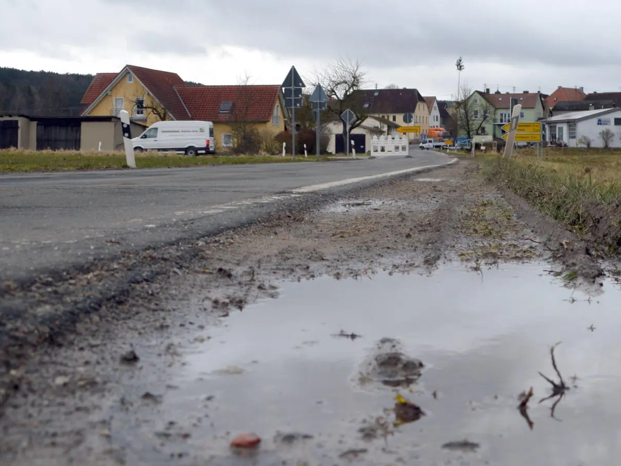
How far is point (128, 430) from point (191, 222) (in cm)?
463

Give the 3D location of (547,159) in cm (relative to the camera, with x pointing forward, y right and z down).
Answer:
(3739, 1090, -336)

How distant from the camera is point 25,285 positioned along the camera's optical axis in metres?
3.61

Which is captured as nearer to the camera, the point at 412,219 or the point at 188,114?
the point at 412,219

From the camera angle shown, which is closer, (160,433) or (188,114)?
(160,433)

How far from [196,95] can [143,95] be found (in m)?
4.42

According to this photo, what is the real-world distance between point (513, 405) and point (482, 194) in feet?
33.2

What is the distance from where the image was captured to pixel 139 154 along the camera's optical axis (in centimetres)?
3464

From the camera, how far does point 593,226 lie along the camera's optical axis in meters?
7.43

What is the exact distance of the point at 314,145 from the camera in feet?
190

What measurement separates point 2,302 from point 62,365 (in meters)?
0.64

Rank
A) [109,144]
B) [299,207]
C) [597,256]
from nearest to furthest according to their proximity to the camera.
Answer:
[597,256] < [299,207] < [109,144]

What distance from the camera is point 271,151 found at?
48.3 metres

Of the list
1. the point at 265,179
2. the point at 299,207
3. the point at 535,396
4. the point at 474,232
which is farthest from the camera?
the point at 265,179

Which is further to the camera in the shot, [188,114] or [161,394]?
[188,114]

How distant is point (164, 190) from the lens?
36.0ft

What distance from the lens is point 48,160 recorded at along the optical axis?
83.1 feet

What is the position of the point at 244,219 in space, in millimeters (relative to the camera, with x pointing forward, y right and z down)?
(7595, -615, -128)

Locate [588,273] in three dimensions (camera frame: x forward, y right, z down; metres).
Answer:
(5.30, 1.81, 0.26)

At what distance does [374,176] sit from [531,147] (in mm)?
62523

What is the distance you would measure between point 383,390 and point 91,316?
1329mm

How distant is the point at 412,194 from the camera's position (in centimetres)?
1227

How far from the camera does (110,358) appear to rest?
293 cm
